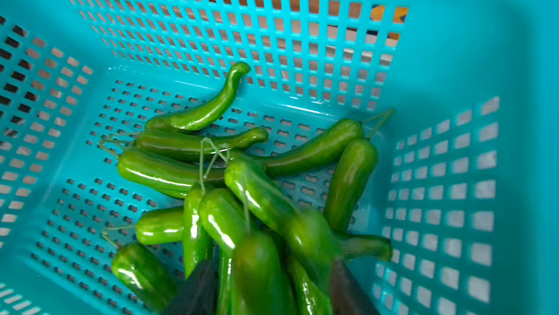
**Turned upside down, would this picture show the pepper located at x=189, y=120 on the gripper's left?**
no

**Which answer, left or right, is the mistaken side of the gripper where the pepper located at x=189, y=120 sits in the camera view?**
right

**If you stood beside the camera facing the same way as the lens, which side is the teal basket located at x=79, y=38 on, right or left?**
left

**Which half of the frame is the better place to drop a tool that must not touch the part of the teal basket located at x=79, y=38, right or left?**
right

